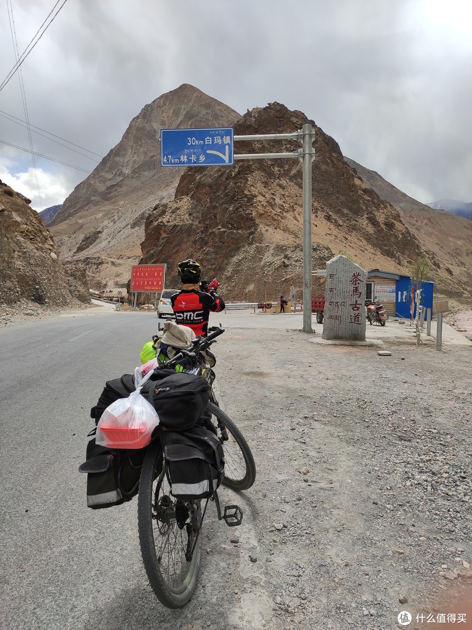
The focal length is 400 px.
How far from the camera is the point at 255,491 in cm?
301

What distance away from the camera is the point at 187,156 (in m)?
13.1

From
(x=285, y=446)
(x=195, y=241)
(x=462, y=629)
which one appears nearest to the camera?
(x=462, y=629)

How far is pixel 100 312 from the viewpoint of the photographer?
96.0 feet

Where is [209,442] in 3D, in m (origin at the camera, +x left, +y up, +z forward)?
(0.13, -0.61, 1.93)

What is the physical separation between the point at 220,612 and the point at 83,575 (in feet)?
2.54

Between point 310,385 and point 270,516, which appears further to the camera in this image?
point 310,385

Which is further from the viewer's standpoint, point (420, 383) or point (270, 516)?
point (420, 383)

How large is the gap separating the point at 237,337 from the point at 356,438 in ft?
29.2

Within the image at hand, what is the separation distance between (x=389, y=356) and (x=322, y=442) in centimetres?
569

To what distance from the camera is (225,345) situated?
10875mm

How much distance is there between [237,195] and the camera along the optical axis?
5159 cm

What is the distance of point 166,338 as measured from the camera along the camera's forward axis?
303 centimetres

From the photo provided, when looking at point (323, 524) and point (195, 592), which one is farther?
point (323, 524)

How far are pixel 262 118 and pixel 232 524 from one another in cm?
6893

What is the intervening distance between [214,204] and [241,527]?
2168 inches

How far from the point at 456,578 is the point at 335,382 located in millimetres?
4284

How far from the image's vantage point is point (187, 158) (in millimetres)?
13125

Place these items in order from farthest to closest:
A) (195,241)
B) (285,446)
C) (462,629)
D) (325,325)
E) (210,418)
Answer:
1. (195,241)
2. (325,325)
3. (285,446)
4. (210,418)
5. (462,629)

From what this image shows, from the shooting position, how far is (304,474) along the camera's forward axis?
328cm

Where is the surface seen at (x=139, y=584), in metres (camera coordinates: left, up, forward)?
(0.50, -1.40, 2.08)

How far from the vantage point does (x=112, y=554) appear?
231cm

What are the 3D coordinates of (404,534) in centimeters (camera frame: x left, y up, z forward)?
(-105, -137, 250)
